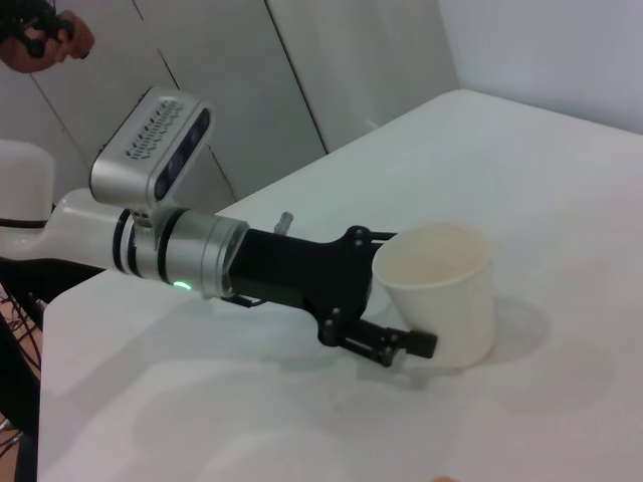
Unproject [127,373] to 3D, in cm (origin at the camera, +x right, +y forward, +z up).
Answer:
(-17.4, 53.0, -11.3)

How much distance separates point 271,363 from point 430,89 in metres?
0.70

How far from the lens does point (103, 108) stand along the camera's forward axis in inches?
56.92

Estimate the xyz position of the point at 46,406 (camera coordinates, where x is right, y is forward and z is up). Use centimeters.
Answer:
(-24.3, 53.0, -14.1)

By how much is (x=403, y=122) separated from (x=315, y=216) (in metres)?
0.21

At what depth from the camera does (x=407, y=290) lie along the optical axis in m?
0.36

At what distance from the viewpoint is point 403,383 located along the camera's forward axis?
1.347ft

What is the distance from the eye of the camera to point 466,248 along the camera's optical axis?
38.0 centimetres

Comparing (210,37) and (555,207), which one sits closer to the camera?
(555,207)

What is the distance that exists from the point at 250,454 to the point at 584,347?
22.5cm

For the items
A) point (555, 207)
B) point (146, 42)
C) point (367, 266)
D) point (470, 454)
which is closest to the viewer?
point (470, 454)

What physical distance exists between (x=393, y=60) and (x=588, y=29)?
576mm

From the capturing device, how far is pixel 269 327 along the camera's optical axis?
1.684 ft

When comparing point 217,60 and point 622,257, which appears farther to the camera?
point 217,60

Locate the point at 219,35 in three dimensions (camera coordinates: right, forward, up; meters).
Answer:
(-0.255, 1.438, 0.487)

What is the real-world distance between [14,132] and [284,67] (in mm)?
649

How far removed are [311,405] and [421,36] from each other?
74.2cm

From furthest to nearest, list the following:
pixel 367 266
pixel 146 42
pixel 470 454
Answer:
1. pixel 146 42
2. pixel 367 266
3. pixel 470 454

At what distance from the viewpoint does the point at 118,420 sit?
18.91 inches

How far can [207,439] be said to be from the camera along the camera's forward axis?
43.0 cm

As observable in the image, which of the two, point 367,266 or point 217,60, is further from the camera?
point 217,60

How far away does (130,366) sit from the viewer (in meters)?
0.54

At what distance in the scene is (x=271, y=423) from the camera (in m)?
0.42
